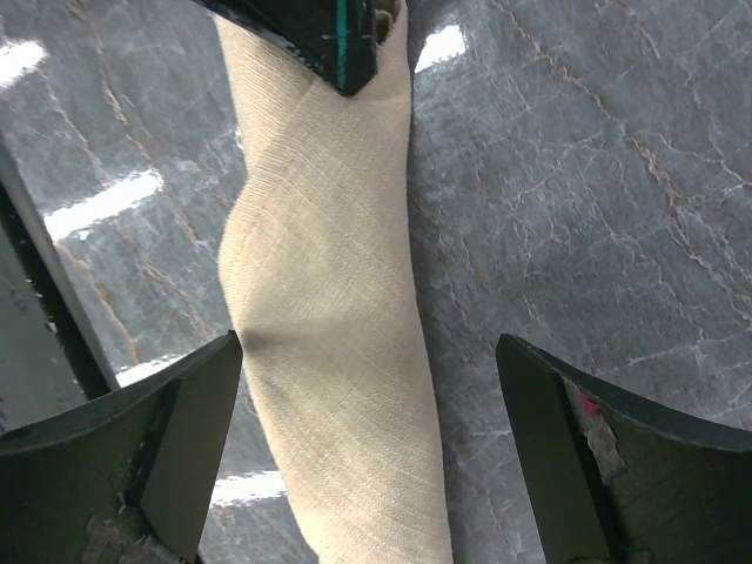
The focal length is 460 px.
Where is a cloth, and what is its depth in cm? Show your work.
Location: (317, 273)
Opposite edges: (226, 298), (412, 283)
Apparent span = √((412 − 226)² + (298 − 283)²) = 187 px
True span ≈ 6.2 cm
Depth = focal length × true span / apparent span = 460 × 6.2 / 187 = 15.3 cm
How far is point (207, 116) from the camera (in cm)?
17.8
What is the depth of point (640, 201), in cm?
14.7
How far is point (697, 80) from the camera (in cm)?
13.5
